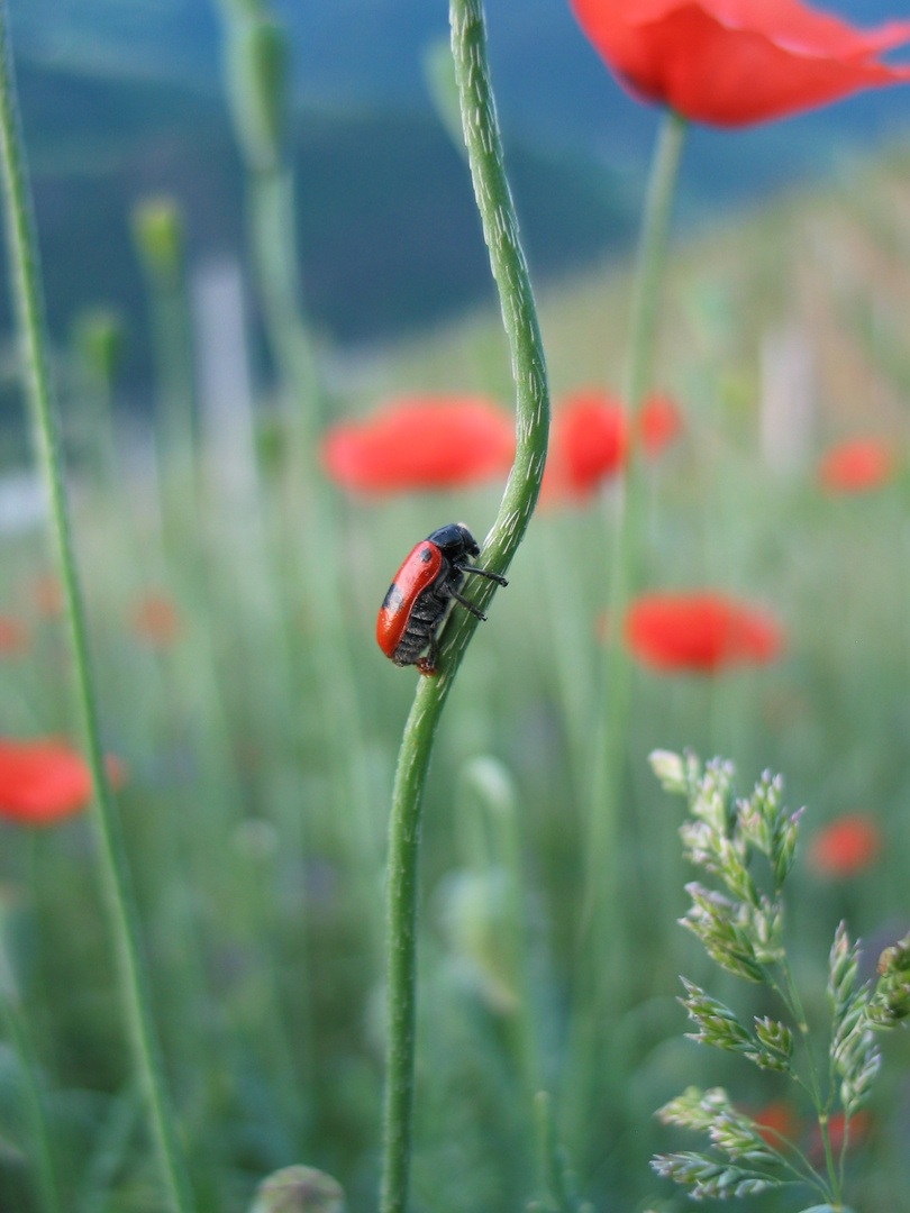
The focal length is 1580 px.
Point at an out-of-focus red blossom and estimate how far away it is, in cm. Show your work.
Location: (421, 446)
Endpoints: (324, 458), (513, 435)
Size in the image = √((513 - 324)² + (458 - 435)²) = 190 px
Actual size ≈ 6.0 cm
Depth = focal length × actual size / size in the image = 1580 × 6.0 / 190 = 49.9 cm
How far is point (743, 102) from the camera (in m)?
0.301
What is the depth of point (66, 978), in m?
0.598
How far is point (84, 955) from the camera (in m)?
0.592
